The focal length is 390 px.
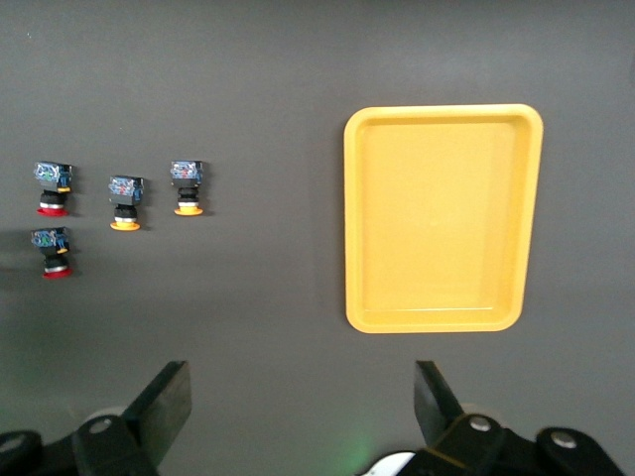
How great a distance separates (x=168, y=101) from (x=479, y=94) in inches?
17.21

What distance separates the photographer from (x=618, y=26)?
0.497 metres

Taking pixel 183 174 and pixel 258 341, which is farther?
pixel 258 341

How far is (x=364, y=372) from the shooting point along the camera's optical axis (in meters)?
0.651

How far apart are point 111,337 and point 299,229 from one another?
377 millimetres

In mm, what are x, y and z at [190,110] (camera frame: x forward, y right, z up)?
(547, -187, 185)

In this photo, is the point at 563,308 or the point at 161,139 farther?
the point at 563,308

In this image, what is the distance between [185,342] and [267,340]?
141 millimetres

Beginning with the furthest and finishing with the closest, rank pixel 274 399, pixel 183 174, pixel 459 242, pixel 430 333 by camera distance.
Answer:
pixel 274 399 → pixel 430 333 → pixel 459 242 → pixel 183 174

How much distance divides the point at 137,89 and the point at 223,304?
1.137 ft

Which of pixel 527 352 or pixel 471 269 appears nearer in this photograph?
pixel 471 269

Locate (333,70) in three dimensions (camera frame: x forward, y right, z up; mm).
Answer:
(525, 19, 231)

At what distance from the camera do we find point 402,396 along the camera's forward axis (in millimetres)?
661

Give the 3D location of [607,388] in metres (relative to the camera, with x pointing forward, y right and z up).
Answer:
(0.643, 0.486, -0.252)

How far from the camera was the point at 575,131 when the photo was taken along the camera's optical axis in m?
0.534

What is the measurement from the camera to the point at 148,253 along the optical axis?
23.95 inches

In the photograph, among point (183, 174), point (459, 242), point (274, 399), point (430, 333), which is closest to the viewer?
point (183, 174)

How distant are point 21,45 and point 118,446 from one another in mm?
654

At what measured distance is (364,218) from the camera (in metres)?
0.574

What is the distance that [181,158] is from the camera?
56.7 centimetres

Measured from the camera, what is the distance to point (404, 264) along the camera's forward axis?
0.593 metres

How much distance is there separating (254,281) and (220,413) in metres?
0.265

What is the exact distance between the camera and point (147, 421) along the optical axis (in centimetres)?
11.6
